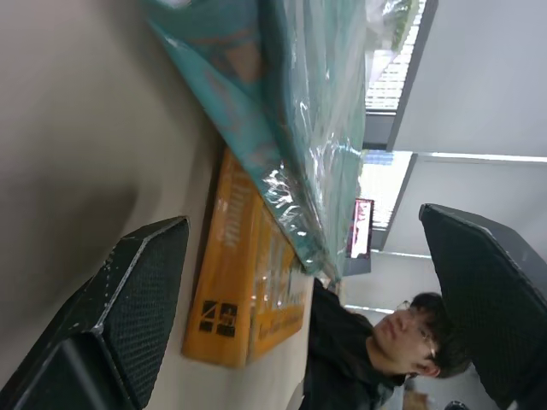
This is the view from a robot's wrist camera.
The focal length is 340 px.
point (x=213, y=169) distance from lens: 14.4 centimetres
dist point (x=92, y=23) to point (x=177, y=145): 4.2 centimetres
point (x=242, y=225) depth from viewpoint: 13.1 centimetres
